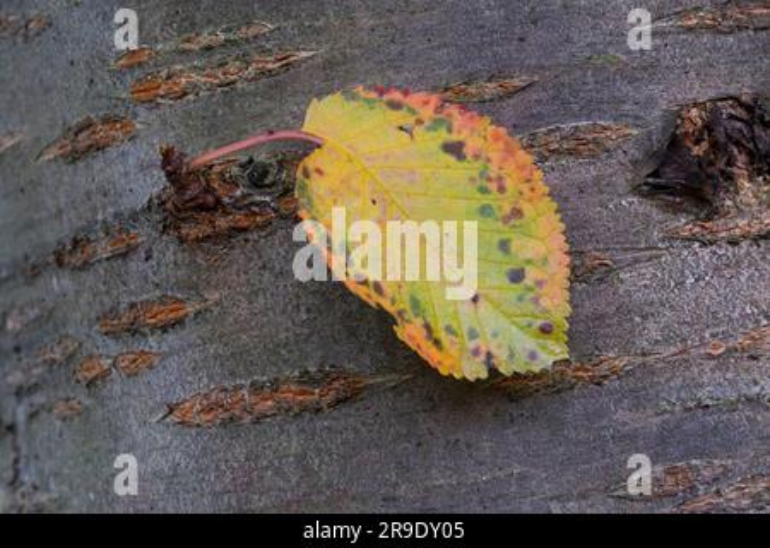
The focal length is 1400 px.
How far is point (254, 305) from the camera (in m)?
0.260
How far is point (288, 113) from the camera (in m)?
0.260
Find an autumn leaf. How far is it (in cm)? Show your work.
Position in the image: (442, 185)
Edges: (332, 96), (558, 357)
Size in the image = √((558 - 332)² + (357 - 96)²) = 345 px
Actual size ≈ 6.1 cm
Depth = focal length · actual size / size in the image = 1400 · 6.1 / 345 = 24.8 cm
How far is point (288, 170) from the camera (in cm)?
25.5
